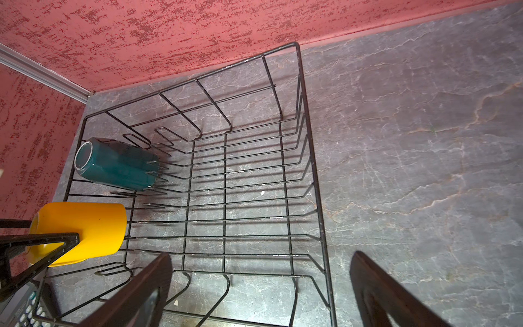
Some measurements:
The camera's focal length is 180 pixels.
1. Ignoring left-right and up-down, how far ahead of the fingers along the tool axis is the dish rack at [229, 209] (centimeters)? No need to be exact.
21cm
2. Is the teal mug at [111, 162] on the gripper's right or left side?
left
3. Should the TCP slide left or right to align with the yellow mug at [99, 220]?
left
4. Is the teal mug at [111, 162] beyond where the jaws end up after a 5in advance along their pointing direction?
yes
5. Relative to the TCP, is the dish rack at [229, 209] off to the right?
no
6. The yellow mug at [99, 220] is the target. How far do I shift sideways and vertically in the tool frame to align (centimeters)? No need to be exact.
25cm left / 12cm down
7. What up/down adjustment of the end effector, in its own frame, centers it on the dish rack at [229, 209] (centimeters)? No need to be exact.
14cm down
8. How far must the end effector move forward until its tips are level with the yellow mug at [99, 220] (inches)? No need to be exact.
6in
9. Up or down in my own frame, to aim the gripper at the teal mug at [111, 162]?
down
